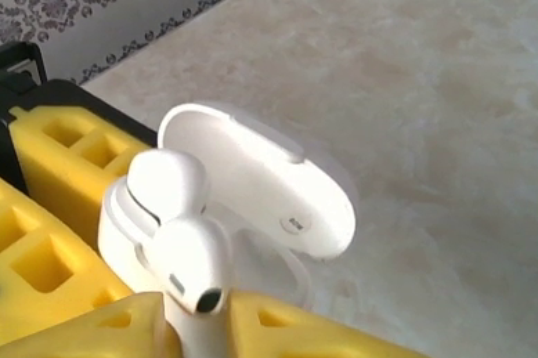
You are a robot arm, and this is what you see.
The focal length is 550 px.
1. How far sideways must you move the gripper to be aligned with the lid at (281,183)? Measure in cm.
Looks like 1.7 centimetres to the right.
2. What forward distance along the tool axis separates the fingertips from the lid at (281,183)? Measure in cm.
2.4 centimetres in the pointing direction.
